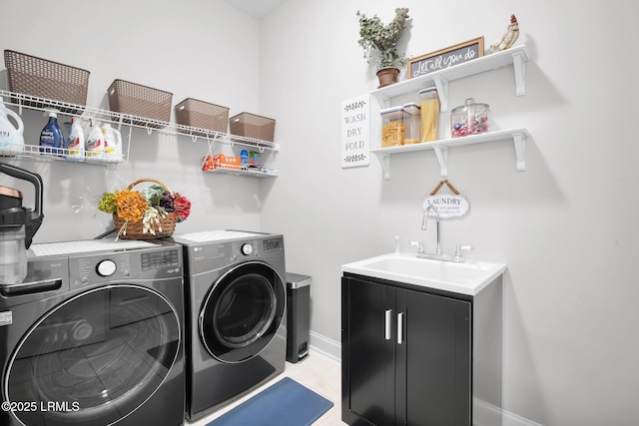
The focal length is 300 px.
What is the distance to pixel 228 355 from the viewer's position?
1.77 metres

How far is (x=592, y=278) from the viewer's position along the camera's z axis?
1.38 meters

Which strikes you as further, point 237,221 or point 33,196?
point 237,221

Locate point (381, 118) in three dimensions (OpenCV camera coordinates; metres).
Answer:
(0.41, -0.62, 1.97)

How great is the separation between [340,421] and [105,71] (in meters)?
2.63

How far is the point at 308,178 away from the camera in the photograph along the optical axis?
253 cm

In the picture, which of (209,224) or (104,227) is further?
(209,224)

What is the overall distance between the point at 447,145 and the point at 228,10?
7.55 ft

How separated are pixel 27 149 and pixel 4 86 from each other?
0.36m

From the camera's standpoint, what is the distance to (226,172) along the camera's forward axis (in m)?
2.57

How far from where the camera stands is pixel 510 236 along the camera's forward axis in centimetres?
159

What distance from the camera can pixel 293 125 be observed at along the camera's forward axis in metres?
2.63

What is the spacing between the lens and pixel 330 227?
2.39m

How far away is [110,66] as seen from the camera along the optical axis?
6.64 ft

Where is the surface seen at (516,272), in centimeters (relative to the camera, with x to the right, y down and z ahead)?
(103, 31, 158)

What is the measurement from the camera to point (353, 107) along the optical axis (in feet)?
7.22

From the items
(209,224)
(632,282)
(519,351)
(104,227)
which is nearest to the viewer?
(632,282)

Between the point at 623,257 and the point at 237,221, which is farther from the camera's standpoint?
the point at 237,221

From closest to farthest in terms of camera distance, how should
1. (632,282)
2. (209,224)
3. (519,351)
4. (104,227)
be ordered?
(632,282)
(519,351)
(104,227)
(209,224)

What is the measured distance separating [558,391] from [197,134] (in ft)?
9.04

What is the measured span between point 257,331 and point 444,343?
1.17 m

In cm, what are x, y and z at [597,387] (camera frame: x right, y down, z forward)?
(126, 79, 137)

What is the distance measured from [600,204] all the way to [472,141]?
0.62m
